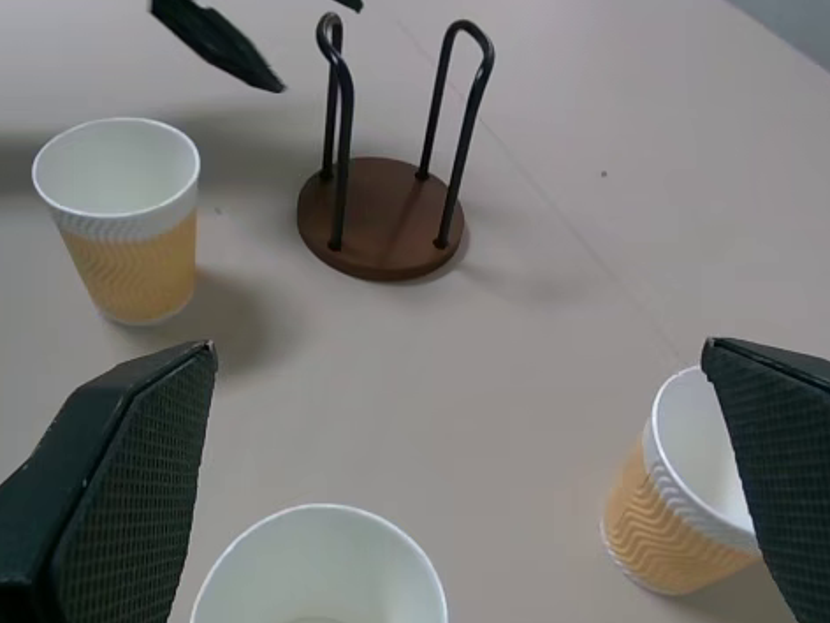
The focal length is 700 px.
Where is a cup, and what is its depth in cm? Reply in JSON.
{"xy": [320, 615], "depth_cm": 27.6}
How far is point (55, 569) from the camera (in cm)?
5.8
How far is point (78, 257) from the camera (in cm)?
33.5
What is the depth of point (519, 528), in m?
0.321
